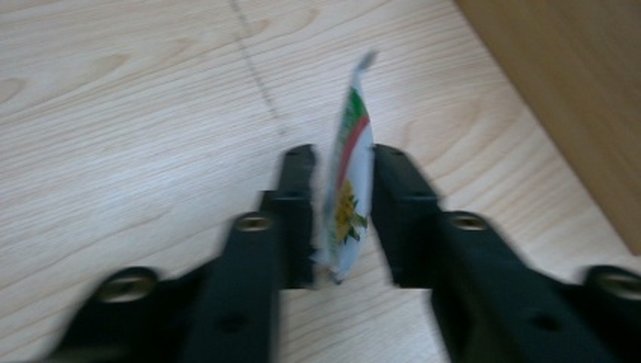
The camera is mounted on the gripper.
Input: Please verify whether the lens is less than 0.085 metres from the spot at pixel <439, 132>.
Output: No
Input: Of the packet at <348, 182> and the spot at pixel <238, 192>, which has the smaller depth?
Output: The packet at <348, 182>, by the look of it.
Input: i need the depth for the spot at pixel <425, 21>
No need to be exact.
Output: I'd say 0.22 metres.
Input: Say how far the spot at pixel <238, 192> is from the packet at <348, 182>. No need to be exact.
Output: Best guess: 0.08 metres.
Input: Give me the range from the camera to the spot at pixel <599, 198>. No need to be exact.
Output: The spot at pixel <599, 198> sits about 0.18 metres away.
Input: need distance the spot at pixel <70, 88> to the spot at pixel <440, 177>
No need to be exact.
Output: The distance is about 0.20 metres.
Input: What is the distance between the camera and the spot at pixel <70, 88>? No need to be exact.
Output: The depth is 0.17 metres.
